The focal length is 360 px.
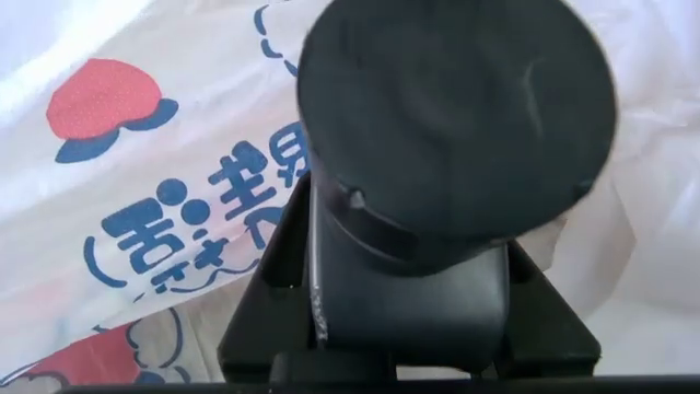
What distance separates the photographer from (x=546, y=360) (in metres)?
0.071

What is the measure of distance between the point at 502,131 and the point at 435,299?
0.036 metres

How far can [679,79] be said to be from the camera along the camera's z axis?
0.151 metres

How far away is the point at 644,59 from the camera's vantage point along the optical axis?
0.155 meters

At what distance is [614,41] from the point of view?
0.517 feet

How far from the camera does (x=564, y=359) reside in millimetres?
70

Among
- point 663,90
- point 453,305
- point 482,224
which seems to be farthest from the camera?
point 663,90

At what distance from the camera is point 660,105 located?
153mm

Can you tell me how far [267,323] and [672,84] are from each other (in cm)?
18.8

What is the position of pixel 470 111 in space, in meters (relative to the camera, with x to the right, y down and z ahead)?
(0.016, -0.011, 0.047)

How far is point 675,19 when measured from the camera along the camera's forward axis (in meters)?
0.151

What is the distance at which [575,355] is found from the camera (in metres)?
0.070

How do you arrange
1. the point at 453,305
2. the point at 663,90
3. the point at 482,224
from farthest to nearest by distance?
the point at 663,90
the point at 453,305
the point at 482,224

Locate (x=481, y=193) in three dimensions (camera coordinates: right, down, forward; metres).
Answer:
(0.017, 0.000, 0.045)

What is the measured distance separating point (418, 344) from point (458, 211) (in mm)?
37

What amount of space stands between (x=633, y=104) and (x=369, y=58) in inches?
6.44

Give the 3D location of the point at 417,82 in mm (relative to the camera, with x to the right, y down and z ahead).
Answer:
(9, -15, 48)

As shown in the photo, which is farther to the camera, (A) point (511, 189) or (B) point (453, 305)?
(B) point (453, 305)

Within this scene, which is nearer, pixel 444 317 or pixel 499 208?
pixel 499 208

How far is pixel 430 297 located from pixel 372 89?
0.136 feet

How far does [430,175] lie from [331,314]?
0.123 feet

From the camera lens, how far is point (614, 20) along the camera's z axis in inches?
6.25

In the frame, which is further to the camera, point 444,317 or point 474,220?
point 444,317
